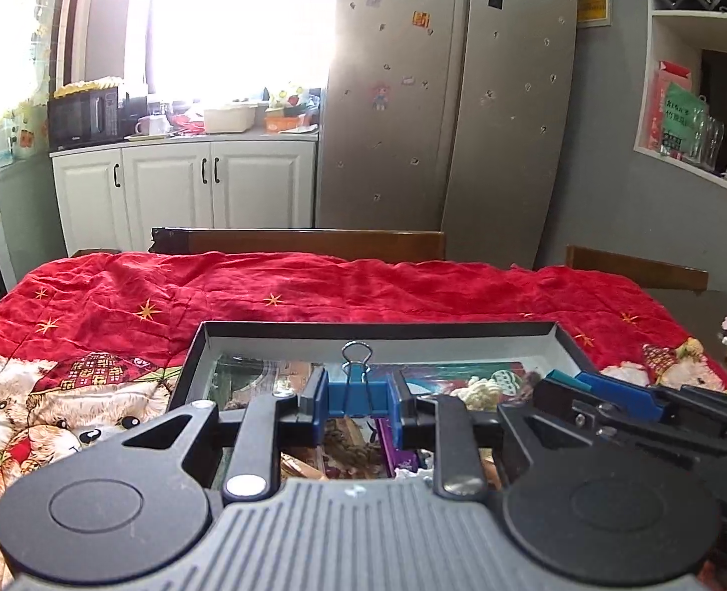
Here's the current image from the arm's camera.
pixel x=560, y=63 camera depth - 105.8 cm
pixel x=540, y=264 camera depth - 148.9 cm
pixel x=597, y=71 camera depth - 101.6 cm
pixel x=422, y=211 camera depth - 130.1 cm
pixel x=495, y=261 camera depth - 143.1 cm
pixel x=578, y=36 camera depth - 105.1 cm
